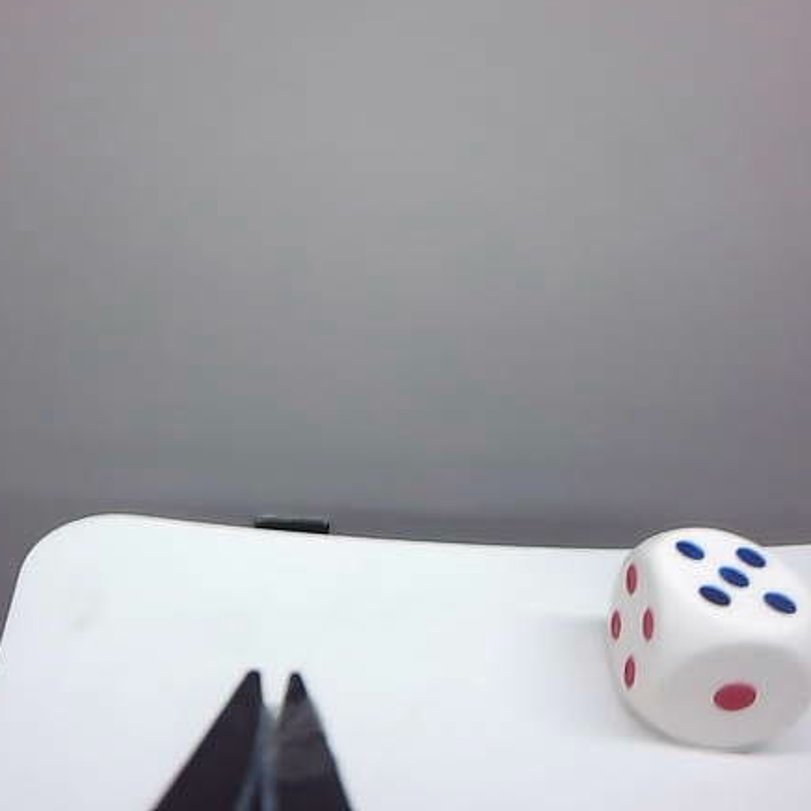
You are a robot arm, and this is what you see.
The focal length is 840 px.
**Would the hand remain short of the dice following a 0.4 m forward move along its axis? Answer yes or no.**
no

**By how much, and which way, is the dice off to the side of the gripper?**
right 0.181 m

